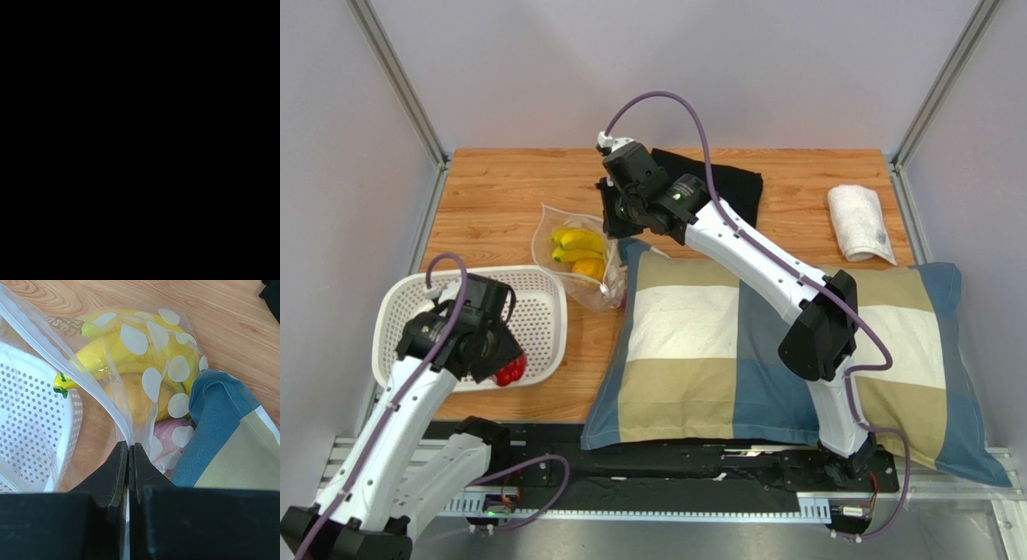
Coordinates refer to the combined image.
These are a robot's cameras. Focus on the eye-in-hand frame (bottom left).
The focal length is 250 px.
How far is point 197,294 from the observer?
0.333 metres

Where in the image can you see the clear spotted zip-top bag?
(57,356)

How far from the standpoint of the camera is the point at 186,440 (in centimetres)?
26.3

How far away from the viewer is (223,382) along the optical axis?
0.272 metres

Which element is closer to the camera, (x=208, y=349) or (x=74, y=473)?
(x=208, y=349)

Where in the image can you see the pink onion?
(165, 442)

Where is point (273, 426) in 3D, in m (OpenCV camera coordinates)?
(0.144, 0.007, 0.278)

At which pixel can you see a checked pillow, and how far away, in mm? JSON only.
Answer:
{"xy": [255, 472], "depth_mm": 231}

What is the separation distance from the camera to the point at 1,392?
1.343 feet

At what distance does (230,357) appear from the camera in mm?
330

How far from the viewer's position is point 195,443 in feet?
0.815

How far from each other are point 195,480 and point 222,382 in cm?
10.9

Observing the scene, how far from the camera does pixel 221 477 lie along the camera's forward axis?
22.4 centimetres

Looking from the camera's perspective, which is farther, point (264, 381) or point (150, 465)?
point (264, 381)

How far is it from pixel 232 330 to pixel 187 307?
0.218 ft

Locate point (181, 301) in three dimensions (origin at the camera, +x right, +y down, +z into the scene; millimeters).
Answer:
(56, -159, 339)

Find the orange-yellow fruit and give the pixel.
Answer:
[138, 399]

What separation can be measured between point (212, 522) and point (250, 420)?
0.870 ft

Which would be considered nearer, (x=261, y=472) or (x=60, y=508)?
(x=60, y=508)

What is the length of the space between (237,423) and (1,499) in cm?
25.4

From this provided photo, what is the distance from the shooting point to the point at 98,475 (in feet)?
0.307
